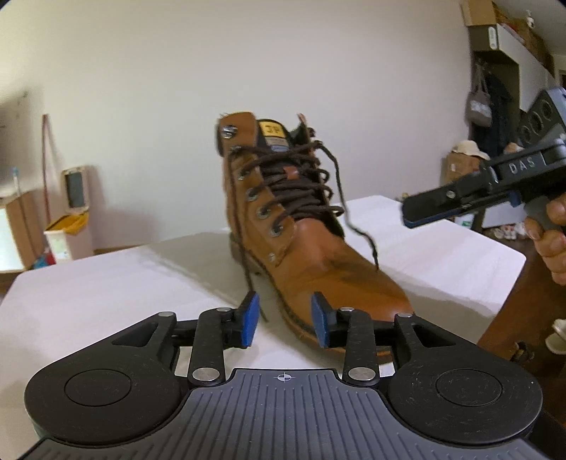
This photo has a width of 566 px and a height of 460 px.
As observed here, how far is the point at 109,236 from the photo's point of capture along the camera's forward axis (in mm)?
1478

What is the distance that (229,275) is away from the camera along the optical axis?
0.308 meters

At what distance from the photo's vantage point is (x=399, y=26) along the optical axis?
133.7cm

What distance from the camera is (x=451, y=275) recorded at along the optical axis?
303 millimetres

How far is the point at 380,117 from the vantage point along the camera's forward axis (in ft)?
5.325

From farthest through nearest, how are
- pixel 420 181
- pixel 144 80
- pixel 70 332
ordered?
pixel 420 181
pixel 144 80
pixel 70 332

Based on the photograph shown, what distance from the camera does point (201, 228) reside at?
164.3cm

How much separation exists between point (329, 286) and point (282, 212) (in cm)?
7.1

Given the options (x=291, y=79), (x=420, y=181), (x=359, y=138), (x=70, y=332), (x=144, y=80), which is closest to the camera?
(x=70, y=332)

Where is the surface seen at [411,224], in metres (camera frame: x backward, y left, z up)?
(-0.170, -0.090, 0.006)

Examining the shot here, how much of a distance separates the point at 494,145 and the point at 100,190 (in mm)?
3111

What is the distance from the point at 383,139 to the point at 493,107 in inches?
49.72

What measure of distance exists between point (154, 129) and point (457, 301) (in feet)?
5.163

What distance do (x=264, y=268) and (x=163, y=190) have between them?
1444mm

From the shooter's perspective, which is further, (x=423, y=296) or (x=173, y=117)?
(x=173, y=117)

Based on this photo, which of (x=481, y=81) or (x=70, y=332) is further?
(x=481, y=81)

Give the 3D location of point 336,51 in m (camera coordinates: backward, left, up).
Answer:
(-1.365, -0.335, 1.145)

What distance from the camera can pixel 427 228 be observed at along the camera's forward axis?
0.436 meters

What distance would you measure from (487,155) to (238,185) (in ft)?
7.669

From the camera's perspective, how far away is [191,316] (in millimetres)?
240

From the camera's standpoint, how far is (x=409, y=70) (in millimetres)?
1509

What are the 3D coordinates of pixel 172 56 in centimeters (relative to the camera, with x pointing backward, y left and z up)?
(-116.1, 63.0, 100.3)

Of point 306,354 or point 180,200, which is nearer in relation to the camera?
point 306,354
